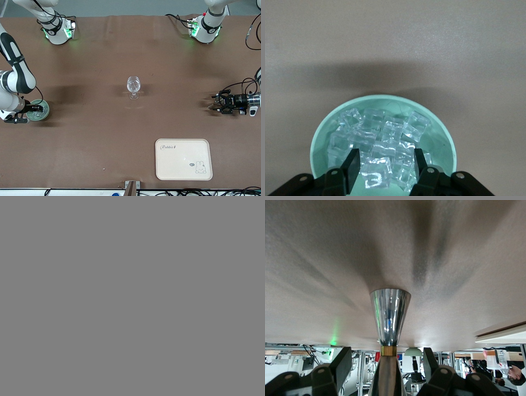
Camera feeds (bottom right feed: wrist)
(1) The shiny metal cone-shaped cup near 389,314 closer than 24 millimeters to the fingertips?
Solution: Nope
